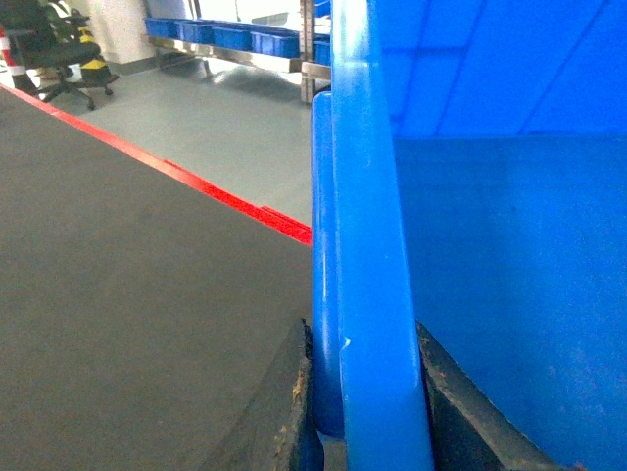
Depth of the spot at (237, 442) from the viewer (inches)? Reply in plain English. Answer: Looks like 2.6 inches.
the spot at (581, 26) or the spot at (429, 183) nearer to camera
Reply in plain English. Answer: Closer: the spot at (581, 26)
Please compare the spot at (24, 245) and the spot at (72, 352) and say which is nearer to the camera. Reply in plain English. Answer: Pretty sure it's the spot at (72, 352).
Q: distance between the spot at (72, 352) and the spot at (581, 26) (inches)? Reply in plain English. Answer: Looks like 20.1 inches.
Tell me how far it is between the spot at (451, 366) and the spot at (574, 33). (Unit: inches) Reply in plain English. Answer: ~9.1 inches
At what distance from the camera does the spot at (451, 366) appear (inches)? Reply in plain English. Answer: About 3.0 inches from the camera.
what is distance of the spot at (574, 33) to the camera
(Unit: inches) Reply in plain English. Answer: Looks like 8.6 inches.
